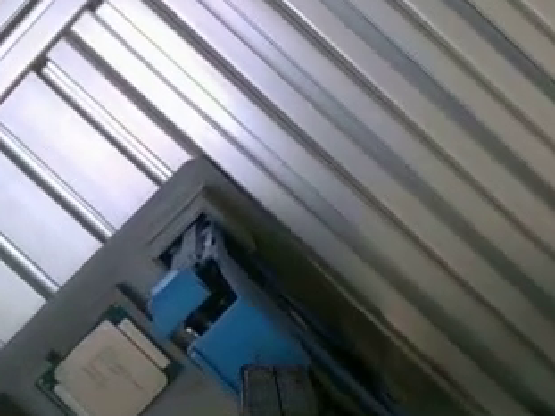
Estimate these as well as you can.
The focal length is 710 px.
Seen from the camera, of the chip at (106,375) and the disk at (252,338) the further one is the chip.
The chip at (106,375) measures 49 millimetres across.
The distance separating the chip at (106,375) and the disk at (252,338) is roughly 162 millimetres.
